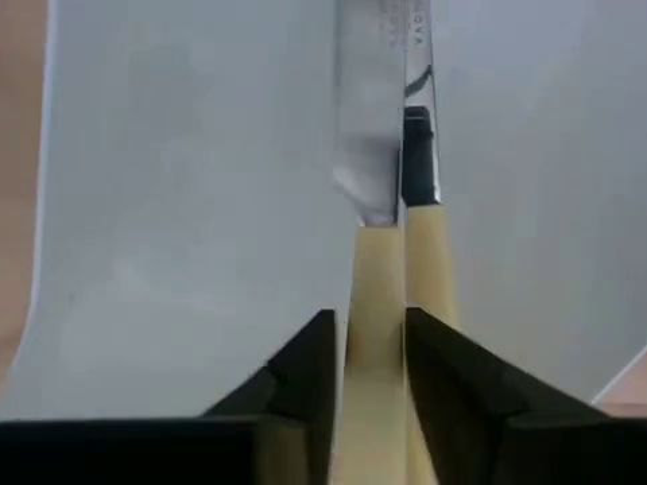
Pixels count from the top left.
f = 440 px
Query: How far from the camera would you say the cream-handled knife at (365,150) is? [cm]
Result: 9.9 centimeters
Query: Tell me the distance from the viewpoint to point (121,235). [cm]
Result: 15.7 centimeters
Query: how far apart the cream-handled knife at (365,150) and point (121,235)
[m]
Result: 0.102 meters
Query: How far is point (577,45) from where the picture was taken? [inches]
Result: 5.5 inches
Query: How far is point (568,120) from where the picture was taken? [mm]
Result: 155 millimeters
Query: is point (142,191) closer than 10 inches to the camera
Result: yes
